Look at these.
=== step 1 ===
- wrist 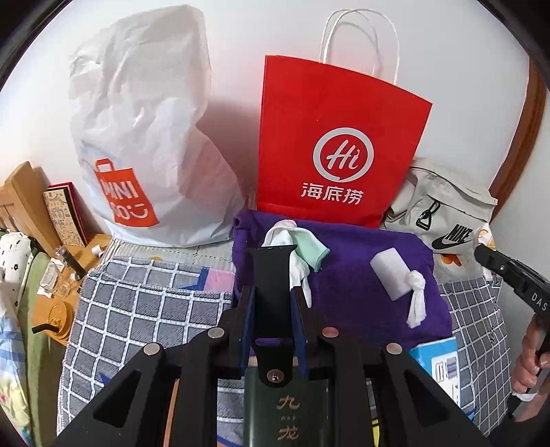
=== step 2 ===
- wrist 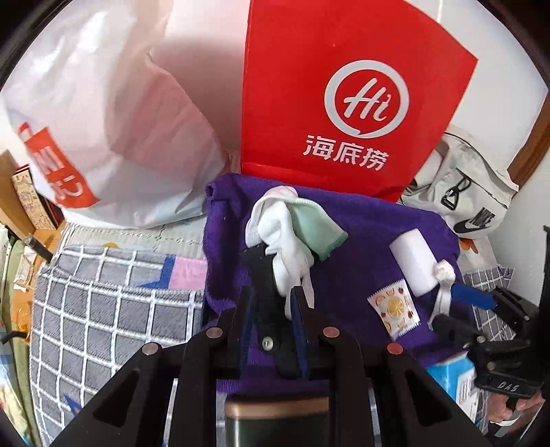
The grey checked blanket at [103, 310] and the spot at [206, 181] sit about 18 centimetres from each other.
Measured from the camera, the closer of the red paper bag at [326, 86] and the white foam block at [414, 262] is the red paper bag.
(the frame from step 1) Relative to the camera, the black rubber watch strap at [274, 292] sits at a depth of 12 centimetres.
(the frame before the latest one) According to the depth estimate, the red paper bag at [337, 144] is 24 centimetres from the camera.
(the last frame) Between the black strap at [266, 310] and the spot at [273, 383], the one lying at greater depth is the black strap at [266, 310].
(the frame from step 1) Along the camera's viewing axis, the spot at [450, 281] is 33 centimetres out.
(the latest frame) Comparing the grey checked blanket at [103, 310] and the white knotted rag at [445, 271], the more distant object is the white knotted rag.
